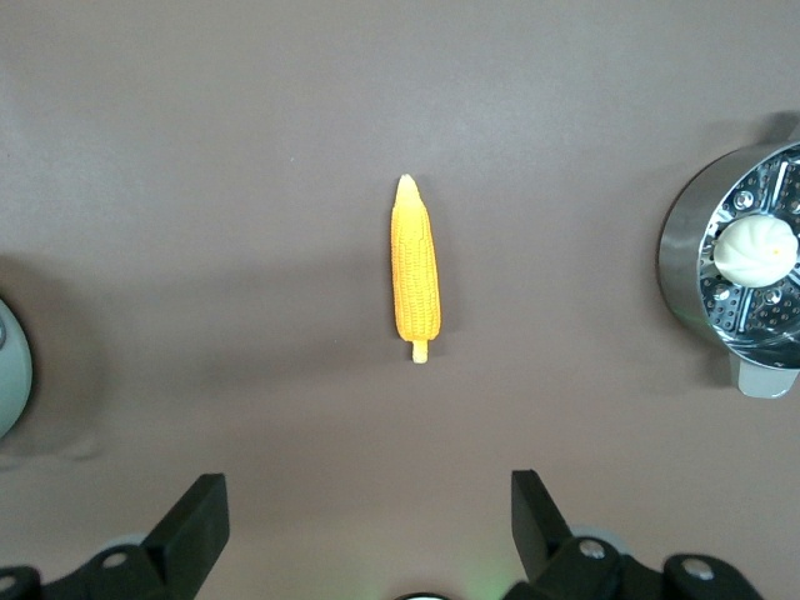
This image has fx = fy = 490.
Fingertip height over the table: 0.404 meters
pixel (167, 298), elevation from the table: 0.000 meters
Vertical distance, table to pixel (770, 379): 0.057 meters
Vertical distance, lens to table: 0.548 meters
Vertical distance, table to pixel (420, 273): 0.042 meters
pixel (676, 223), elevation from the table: 0.017 meters
